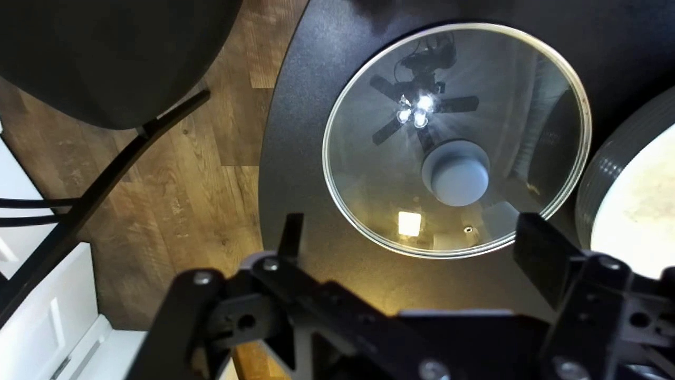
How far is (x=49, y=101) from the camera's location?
69.8 centimetres

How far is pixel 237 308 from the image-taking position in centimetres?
11.1

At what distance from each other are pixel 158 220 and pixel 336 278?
1197mm

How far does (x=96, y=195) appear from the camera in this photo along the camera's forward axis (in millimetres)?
711

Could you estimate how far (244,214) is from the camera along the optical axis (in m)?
1.436

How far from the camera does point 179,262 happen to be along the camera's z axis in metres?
1.603

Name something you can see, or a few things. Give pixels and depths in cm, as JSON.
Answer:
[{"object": "lid", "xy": [380, 158], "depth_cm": 41.8}, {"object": "grey knob", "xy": [459, 176], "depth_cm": 34.9}, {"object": "chair", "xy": [116, 58], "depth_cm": 64.6}]

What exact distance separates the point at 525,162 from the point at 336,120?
202mm

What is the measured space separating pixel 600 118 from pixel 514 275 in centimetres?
20.8

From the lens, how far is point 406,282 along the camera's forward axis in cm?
50.9

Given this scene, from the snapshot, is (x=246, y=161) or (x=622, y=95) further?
(x=246, y=161)

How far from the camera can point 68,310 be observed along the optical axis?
1.570m

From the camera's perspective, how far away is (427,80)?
0.369 metres

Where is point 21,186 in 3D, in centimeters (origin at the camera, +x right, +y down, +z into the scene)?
(-113.5, -1.7, 138.1)

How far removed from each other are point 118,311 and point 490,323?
211.1cm

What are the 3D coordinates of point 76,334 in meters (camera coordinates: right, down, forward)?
(-1.141, 0.622, 1.678)

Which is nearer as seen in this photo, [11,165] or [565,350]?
[565,350]

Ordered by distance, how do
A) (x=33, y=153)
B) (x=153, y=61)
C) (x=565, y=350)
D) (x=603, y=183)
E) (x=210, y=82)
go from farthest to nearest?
(x=33, y=153) → (x=210, y=82) → (x=153, y=61) → (x=603, y=183) → (x=565, y=350)
